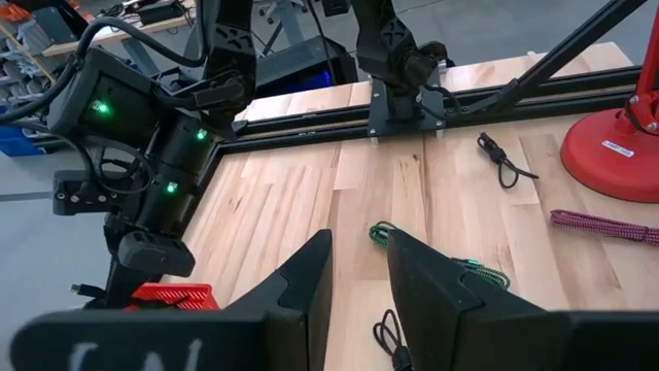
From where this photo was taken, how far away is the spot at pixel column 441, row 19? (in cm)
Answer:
272.7 cm
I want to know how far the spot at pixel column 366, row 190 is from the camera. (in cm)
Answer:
50.7 cm
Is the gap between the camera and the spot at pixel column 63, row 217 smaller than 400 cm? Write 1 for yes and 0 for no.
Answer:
1
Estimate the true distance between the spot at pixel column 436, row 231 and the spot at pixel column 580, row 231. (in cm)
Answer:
15.8 cm
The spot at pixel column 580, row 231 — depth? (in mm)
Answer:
377 mm
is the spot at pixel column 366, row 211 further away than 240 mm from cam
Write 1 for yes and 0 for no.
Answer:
1
